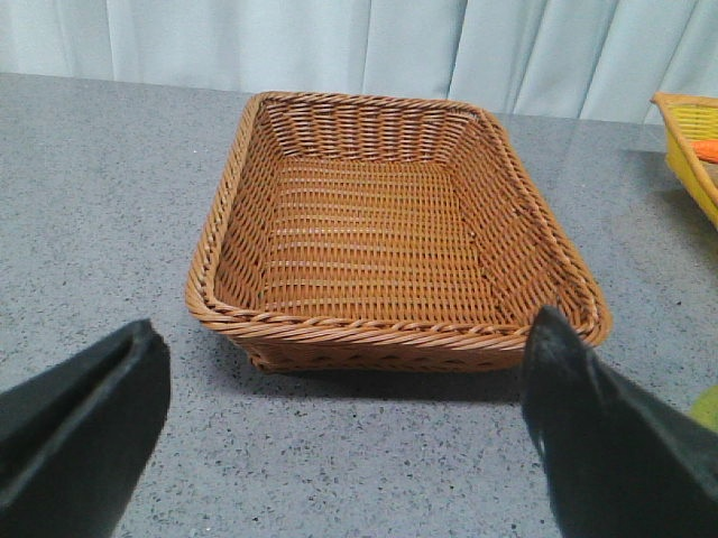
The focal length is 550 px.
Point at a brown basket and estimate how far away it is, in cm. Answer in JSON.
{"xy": [383, 235], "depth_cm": 45.9}
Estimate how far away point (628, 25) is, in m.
0.69
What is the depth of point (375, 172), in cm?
54.8
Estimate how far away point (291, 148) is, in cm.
55.5
